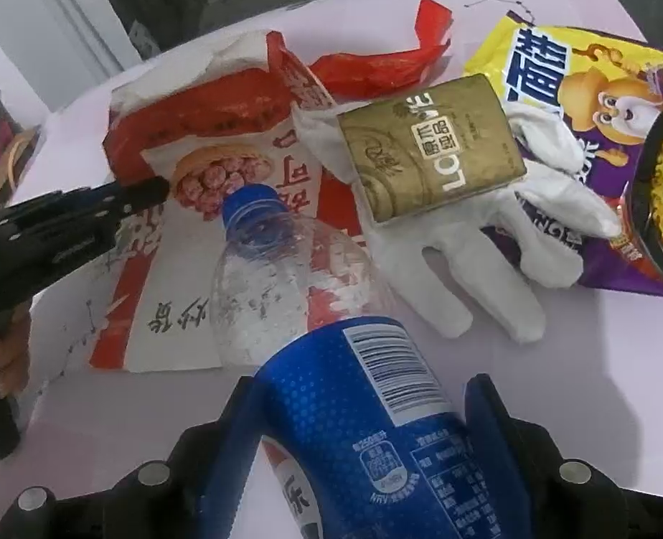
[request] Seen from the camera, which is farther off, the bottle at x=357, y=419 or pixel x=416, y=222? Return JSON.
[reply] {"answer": "pixel x=416, y=222"}
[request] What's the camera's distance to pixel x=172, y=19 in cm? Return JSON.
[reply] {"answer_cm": 202.6}
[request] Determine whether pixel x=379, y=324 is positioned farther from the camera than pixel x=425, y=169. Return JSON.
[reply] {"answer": false}
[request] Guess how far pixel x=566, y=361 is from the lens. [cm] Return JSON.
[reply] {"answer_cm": 15.1}
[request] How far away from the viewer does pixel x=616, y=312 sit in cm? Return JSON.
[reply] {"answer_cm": 15.3}
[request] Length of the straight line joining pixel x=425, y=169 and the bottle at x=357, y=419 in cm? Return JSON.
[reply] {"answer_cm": 11.0}
